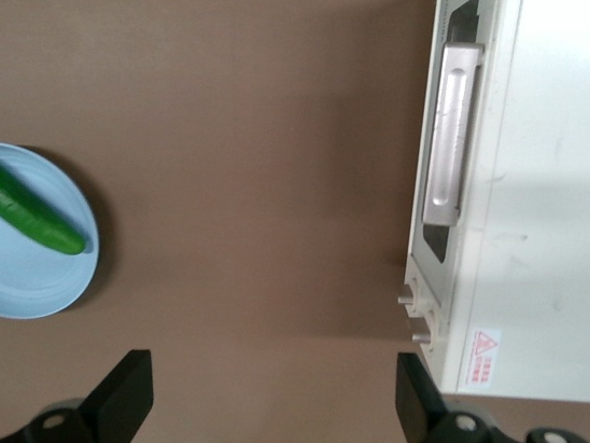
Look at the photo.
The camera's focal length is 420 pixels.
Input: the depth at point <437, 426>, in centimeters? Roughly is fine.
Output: About 10cm.
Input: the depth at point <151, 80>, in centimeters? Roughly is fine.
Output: About 48cm.
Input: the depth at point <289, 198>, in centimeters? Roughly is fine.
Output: About 51cm.
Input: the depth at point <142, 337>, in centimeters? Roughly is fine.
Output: About 58cm.
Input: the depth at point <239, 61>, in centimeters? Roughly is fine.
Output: About 47cm.
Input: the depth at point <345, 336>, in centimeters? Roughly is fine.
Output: About 57cm.
